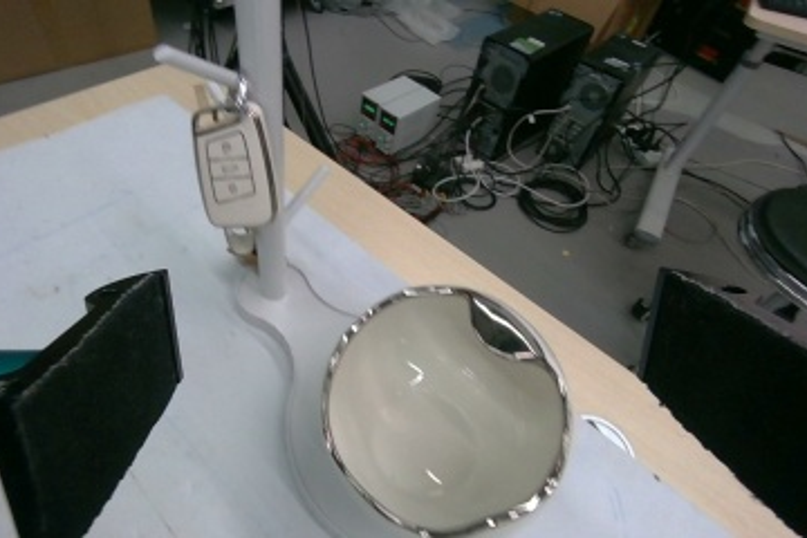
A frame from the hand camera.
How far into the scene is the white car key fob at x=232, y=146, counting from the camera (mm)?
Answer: It's about 242 mm away.
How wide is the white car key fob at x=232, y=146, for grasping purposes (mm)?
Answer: Best guess: 37 mm.
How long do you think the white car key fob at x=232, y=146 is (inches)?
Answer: 2.4 in.
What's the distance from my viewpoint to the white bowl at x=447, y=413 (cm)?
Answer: It's 31.0 cm away.
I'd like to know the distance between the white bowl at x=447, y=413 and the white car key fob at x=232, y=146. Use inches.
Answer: Just about 8.1 in.
